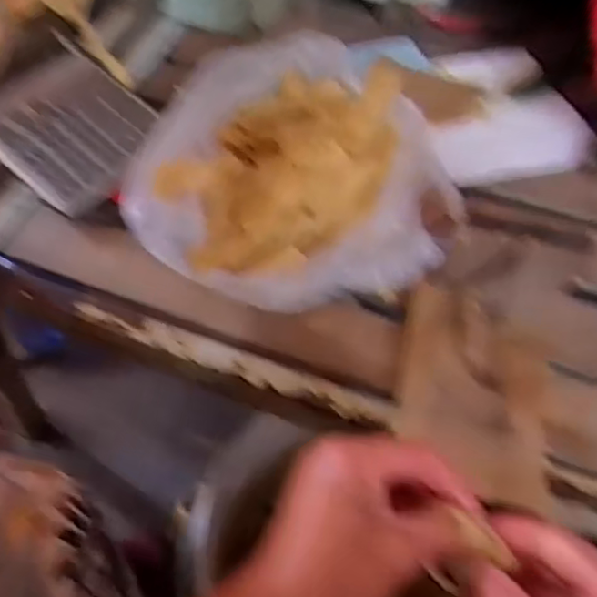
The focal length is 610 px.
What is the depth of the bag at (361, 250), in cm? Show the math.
Edge pixels: (119, 196), (462, 198)
Physical size ≈ 26.1 cm
Apparent size = √((462 - 119)² + (198 - 196)²) = 343 px
Distance from the camera = focal length · physical size / apparent size = 610 · 26.1 / 343 = 46.4 cm
